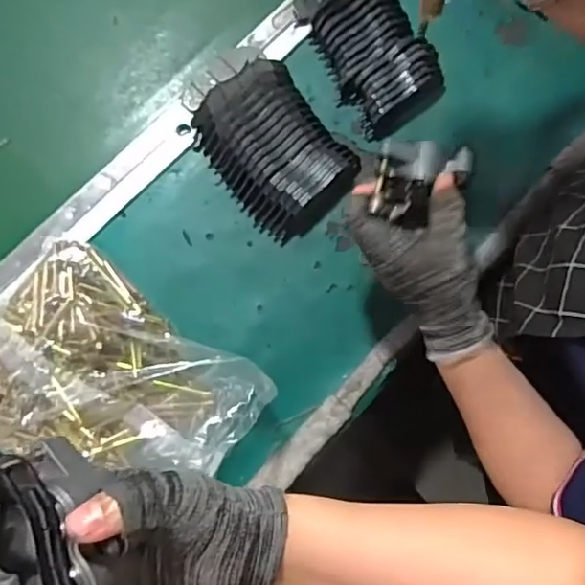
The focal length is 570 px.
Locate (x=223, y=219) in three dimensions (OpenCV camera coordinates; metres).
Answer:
(-0.065, -0.068, 0.551)

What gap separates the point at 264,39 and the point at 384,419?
2.737ft

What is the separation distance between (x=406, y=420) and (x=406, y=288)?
2.715ft

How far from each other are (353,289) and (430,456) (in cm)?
73.9

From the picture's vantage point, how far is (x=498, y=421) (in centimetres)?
45.5

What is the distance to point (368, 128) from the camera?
0.558 meters

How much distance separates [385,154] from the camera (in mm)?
427

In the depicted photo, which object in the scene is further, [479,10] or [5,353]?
[479,10]

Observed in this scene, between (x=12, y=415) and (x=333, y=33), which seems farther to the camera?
(x=333, y=33)

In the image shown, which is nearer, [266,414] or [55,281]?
[55,281]

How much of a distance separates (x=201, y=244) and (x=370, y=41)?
0.250m

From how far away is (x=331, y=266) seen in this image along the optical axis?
0.555 meters

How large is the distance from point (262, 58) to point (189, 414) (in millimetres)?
335

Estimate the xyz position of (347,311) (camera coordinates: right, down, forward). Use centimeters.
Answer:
(5.4, 1.9, 55.4)

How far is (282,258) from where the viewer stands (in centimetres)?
55.3

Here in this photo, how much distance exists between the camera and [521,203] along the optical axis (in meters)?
0.564

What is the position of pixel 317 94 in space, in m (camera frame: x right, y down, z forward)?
(0.025, -0.193, 0.566)

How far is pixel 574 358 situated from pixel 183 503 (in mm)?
305

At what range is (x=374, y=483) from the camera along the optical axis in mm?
1171

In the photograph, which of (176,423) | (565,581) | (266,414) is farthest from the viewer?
(266,414)

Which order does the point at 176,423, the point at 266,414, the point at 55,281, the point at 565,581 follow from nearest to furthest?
1. the point at 565,581
2. the point at 176,423
3. the point at 55,281
4. the point at 266,414

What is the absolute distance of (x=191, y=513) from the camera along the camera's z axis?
0.905 ft

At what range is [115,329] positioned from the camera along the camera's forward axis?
1.610 feet
